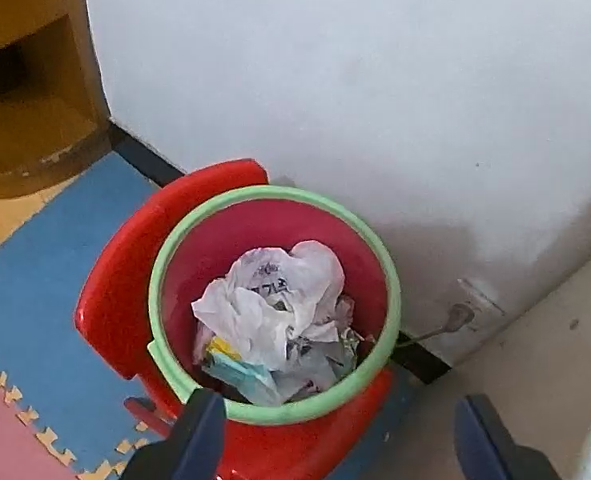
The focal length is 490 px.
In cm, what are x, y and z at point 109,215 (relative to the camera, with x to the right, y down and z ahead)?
(-40.1, -5.6, 100.8)

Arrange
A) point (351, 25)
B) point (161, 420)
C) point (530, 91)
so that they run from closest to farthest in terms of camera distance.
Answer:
point (530, 91) < point (351, 25) < point (161, 420)

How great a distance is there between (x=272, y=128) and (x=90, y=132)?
1.722 ft

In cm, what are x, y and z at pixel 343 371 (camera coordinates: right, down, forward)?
(5.6, 15.5, 56.4)

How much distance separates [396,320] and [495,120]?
0.21 meters

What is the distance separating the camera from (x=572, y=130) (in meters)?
0.39

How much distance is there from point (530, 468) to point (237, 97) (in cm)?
66.2

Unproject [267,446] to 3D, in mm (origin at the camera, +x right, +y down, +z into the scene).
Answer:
(-41, 272, 611)

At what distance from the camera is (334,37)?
50.0 centimetres

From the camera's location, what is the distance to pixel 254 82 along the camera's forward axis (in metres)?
0.63

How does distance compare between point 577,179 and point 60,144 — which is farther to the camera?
point 60,144

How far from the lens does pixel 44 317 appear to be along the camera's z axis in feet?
2.91

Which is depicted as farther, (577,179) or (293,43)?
(293,43)

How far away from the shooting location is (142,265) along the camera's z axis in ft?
1.63

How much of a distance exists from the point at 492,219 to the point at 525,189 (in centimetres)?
6.7

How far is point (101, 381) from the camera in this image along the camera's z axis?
842 mm

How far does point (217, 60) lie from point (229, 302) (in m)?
0.35

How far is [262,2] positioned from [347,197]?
0.28m

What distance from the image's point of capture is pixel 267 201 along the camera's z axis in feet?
1.71

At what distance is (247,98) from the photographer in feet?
2.19

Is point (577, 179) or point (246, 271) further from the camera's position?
point (246, 271)

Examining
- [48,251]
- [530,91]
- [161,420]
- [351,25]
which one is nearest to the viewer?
[530,91]

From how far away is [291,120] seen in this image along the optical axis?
64.0cm
